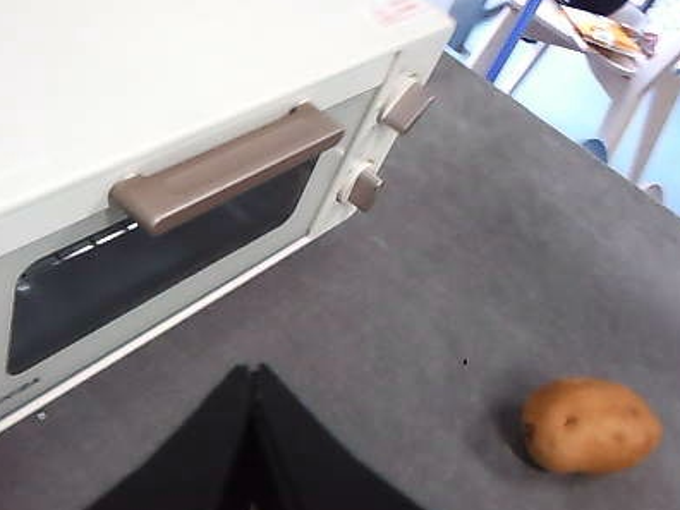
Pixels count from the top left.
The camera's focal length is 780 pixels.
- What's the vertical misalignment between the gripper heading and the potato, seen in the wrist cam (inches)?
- Down: 8.6 inches
